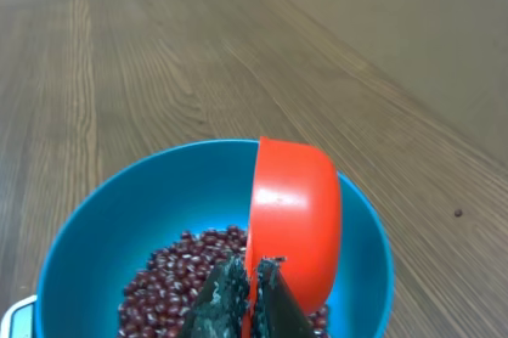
The bowl at column 182, row 190 — how far ahead of the fingertips along the approach axis in centimetres? Leave out the unit.
Answer: 15.7
For alignment with the bowl at column 182, row 190, is a left correction of the hand required? Answer yes or no.
Answer: yes
